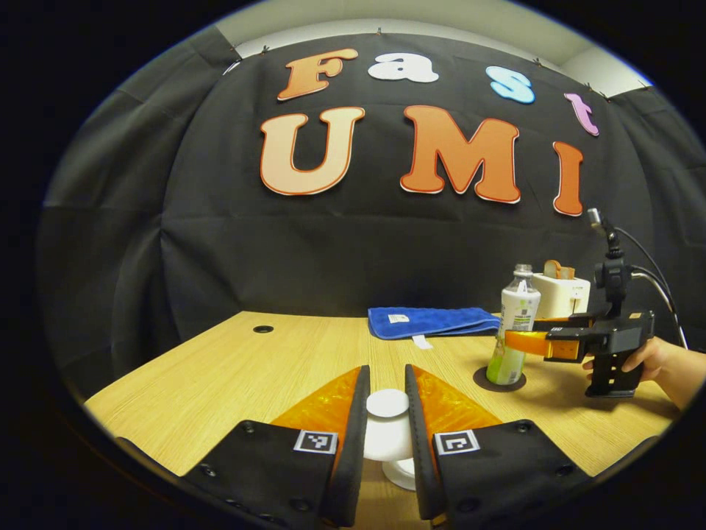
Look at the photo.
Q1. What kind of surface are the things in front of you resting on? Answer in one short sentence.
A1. They are resting on a light wood-grain table.

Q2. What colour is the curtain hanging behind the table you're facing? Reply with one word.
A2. Black

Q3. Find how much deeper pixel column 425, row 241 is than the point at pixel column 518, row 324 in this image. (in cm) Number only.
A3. 35.1

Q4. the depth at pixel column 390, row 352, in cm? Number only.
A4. 46.0

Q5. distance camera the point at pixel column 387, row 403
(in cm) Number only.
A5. 10.0

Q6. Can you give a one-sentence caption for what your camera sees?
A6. A gripper holds a white object over a table while a hand-held gripper on the right reaches around a bottle.

